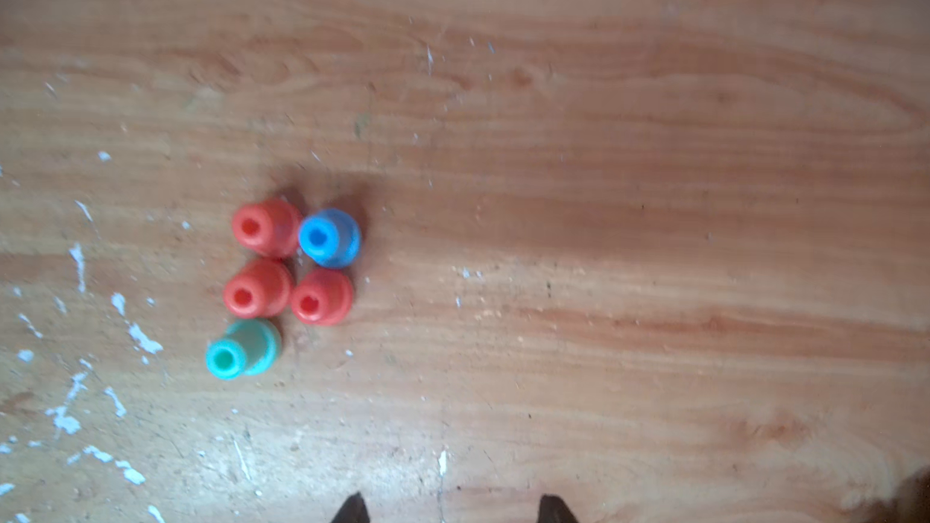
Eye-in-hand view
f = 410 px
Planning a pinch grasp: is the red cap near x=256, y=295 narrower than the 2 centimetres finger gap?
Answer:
No.
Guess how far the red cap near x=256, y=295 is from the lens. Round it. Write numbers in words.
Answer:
Seventeen centimetres.
